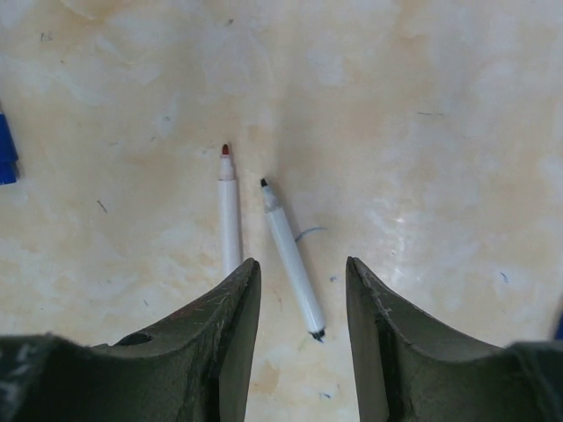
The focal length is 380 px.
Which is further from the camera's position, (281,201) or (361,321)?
(281,201)

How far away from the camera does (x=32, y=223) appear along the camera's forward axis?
0.672 feet

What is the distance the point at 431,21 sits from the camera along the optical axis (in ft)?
0.568

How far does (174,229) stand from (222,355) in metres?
0.129

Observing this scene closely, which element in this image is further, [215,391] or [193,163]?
[193,163]

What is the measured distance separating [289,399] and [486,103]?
188mm

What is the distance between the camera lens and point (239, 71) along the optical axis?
18.4cm

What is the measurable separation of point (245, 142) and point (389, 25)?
0.088m

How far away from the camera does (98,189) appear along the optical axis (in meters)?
0.199

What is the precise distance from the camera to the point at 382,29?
0.175 metres

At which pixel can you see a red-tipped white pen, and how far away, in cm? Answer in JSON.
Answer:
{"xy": [228, 216], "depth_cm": 19.1}

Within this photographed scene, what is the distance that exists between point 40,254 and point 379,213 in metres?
0.177

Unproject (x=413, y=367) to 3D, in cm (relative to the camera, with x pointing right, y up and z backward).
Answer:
(1.9, -2.2, -5.2)

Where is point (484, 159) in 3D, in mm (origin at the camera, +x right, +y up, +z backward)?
(101, 26, -182)

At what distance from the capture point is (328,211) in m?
0.192

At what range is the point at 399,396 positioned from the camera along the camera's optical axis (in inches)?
2.33

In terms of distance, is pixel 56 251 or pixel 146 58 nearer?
pixel 146 58

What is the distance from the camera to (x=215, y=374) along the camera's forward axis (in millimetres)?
74
